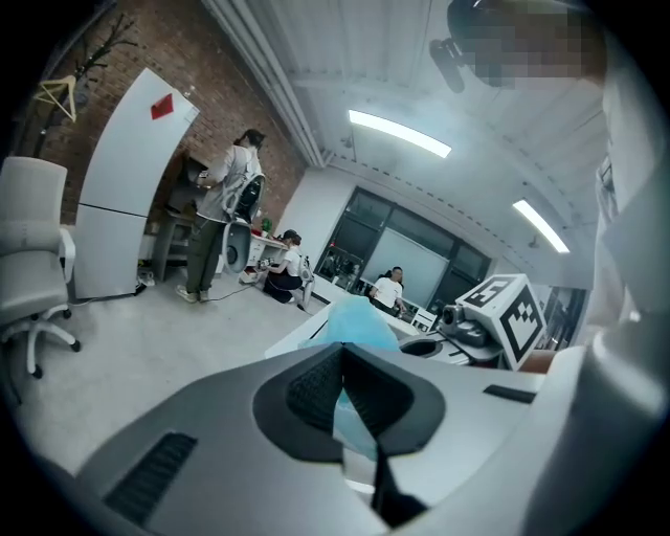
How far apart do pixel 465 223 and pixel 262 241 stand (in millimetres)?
3662

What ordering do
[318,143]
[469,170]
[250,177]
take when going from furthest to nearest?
[318,143] → [469,170] → [250,177]

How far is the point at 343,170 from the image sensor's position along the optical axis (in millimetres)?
2955

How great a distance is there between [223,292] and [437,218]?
3.753 metres

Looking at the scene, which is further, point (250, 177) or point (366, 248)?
point (366, 248)

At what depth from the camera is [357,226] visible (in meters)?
3.259

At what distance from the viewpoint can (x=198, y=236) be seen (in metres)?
1.009

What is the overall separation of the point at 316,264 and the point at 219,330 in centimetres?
225.2

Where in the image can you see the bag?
(361, 319)

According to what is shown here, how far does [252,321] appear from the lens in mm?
1471

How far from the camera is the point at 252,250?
207.1cm

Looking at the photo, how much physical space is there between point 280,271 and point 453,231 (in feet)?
11.197

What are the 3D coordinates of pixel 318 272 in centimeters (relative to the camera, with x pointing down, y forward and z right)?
(15.3, 335.2, -41.6)

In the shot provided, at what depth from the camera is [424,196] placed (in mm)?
2707

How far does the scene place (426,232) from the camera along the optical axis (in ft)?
10.175

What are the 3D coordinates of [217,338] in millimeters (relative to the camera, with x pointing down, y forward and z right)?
(578, 1012, -955)

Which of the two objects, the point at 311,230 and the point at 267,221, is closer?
the point at 267,221

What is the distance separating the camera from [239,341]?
3.697 ft
